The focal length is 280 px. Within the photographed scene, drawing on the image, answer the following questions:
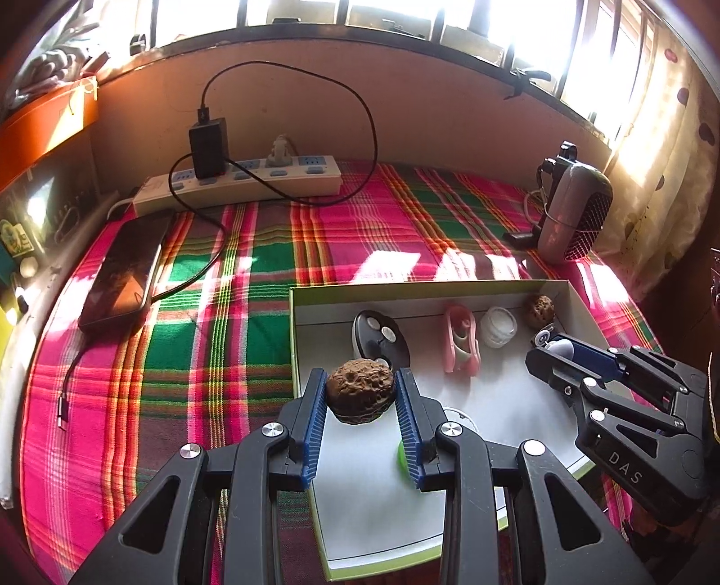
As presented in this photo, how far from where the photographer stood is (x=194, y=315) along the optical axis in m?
0.172

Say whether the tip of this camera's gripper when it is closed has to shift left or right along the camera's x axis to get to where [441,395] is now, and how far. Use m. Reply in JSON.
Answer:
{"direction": "right", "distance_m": 0.050}

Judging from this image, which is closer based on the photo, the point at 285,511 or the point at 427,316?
the point at 285,511

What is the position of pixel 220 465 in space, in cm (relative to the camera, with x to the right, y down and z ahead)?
(-4.1, 4.7, 6.5)

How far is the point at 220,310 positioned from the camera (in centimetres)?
17.9

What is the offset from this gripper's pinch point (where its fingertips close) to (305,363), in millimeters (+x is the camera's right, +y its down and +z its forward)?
(-32, -1, 29)

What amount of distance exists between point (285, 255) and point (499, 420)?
0.203m

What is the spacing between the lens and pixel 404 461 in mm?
127

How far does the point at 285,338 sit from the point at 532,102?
54.1cm

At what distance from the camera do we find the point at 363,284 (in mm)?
161

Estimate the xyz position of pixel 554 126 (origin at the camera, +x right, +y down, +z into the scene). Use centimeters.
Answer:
(37.9, -35.0, 35.6)

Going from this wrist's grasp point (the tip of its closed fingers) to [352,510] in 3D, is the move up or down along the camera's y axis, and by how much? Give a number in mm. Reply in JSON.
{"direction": "down", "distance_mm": 66}

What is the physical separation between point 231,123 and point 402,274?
1.075 feet

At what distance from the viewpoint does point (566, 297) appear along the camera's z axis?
0.206 metres

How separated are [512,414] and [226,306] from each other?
0.211 m

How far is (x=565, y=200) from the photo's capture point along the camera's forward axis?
0.732 ft

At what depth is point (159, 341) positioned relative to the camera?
154 millimetres

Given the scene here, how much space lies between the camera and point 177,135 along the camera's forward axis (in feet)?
0.927

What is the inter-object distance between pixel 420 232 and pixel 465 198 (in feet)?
0.486

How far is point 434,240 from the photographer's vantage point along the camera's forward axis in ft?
0.884

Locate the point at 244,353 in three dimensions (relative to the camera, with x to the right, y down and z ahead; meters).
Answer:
(-0.071, 0.030, 0.159)

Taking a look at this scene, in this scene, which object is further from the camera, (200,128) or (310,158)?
(310,158)

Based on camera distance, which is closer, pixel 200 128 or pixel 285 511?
pixel 285 511

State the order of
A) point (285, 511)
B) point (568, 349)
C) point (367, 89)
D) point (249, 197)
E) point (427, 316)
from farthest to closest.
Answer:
point (367, 89) > point (249, 197) > point (427, 316) > point (568, 349) > point (285, 511)

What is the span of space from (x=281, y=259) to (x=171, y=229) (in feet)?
0.461

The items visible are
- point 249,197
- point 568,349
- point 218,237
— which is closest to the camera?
point 568,349

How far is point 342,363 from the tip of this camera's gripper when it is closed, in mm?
35
